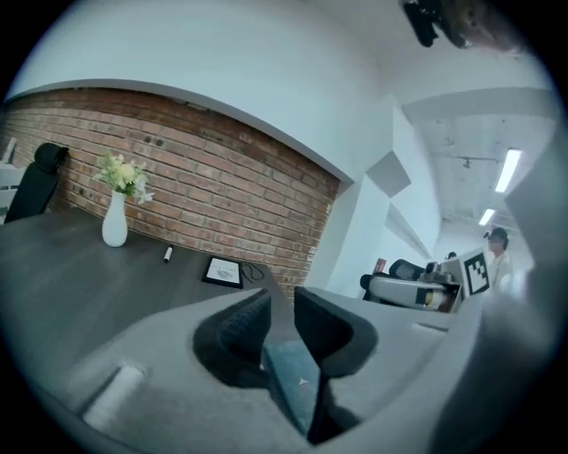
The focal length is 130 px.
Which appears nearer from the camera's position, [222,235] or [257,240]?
[222,235]

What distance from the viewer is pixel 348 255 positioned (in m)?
0.80

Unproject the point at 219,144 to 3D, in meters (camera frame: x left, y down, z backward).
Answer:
(0.313, -0.400, -0.566)

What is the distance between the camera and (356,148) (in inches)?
28.82

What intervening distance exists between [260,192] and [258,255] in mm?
359

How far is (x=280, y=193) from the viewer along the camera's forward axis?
74.5cm

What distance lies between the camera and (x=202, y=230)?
617 millimetres

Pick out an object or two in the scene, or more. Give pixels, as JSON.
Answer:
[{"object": "notebook", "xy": [293, 383]}]

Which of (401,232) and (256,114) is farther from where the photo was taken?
(401,232)

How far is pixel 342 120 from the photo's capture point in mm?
653

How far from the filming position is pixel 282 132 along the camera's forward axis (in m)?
0.55

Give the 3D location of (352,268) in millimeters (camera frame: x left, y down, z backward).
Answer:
(-480, 300, -843)

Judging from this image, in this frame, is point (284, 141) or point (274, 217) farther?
point (274, 217)

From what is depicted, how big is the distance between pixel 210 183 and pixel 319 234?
2.403 ft

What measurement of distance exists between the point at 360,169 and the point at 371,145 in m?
0.19

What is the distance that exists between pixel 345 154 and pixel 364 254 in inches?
27.21

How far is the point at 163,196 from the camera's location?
50.9 cm

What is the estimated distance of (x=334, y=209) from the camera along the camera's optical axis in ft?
2.96
